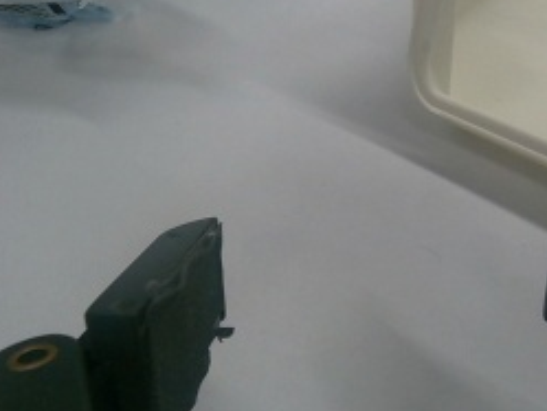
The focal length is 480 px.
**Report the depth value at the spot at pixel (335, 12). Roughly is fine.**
258 mm

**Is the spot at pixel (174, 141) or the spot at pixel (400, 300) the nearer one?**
The spot at pixel (400, 300)

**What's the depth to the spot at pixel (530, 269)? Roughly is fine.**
144 mm

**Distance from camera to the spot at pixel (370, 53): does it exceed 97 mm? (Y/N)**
Y

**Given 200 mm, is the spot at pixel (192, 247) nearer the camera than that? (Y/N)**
Y

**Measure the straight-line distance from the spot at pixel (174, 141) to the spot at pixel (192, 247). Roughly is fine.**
120 mm

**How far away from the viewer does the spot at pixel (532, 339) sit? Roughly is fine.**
129 mm

